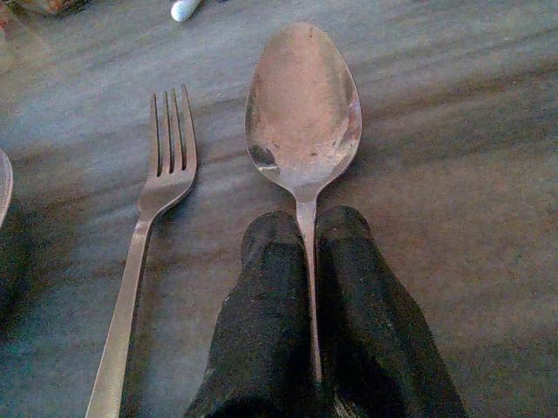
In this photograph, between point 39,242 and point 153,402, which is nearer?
point 153,402

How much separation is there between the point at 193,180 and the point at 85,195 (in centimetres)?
5.6

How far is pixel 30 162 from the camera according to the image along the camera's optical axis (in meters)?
0.187

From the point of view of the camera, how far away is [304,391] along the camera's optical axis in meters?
0.064

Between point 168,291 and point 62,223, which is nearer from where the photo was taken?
point 168,291

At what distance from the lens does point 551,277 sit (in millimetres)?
87

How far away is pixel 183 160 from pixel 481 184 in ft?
0.358

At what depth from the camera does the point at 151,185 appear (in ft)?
0.460

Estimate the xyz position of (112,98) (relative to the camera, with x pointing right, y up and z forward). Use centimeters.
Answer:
(-9.5, 6.0, 20.0)

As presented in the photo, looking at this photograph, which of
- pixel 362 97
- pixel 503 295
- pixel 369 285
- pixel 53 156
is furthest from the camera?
pixel 53 156

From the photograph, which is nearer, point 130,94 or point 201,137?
point 201,137

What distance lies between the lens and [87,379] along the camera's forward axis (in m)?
0.105

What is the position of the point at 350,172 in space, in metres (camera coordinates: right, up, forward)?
(0.025, 0.011, 0.122)

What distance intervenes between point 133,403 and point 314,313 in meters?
0.060

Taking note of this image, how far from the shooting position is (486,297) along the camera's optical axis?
0.089 m

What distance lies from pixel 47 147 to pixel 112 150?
5.1cm

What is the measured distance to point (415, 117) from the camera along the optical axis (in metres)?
0.126

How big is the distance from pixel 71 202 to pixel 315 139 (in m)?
0.113

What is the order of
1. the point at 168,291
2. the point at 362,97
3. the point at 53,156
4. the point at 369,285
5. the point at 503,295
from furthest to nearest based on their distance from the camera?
the point at 53,156, the point at 362,97, the point at 168,291, the point at 503,295, the point at 369,285

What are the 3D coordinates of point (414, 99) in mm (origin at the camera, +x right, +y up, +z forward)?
(51, 39, 131)

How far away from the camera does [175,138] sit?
0.153m

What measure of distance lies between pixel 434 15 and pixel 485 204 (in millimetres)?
100

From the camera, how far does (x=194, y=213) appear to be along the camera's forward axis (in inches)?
5.14
